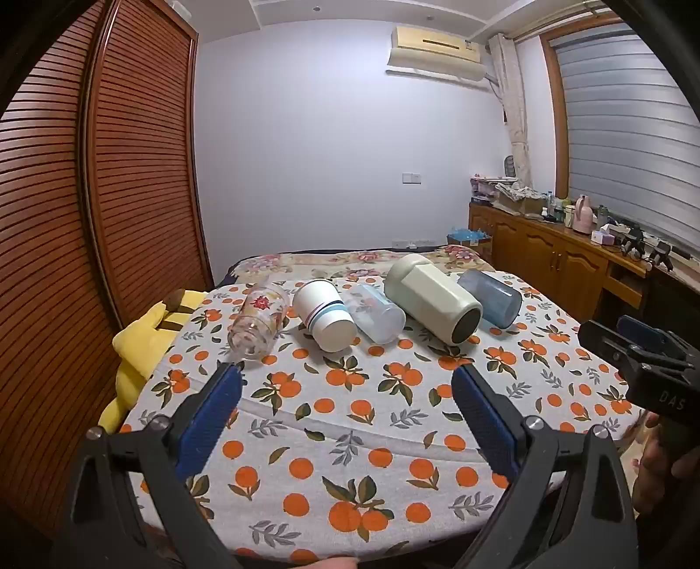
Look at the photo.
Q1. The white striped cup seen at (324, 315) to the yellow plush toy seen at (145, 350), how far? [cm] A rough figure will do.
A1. 41

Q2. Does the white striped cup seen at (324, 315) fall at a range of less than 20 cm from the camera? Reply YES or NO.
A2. NO

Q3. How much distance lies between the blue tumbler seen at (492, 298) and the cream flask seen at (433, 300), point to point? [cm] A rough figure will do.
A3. 11

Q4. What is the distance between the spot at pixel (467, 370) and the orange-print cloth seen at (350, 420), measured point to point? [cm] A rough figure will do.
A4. 17

